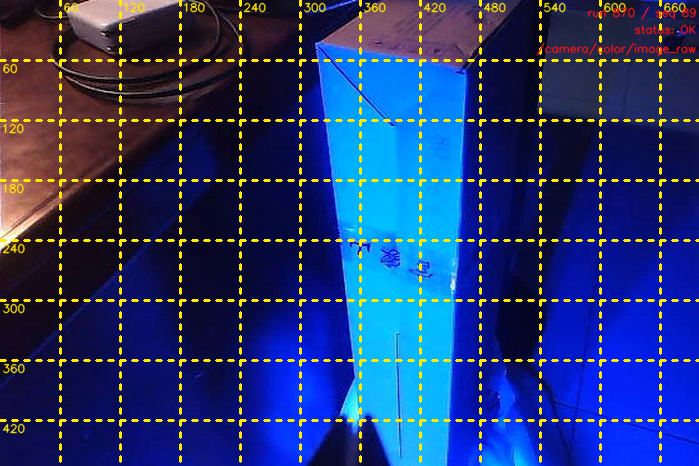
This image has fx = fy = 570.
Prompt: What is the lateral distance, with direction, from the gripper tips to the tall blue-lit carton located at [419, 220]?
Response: right 1.2 cm

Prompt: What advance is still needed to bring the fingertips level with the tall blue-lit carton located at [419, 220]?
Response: 31.4 cm

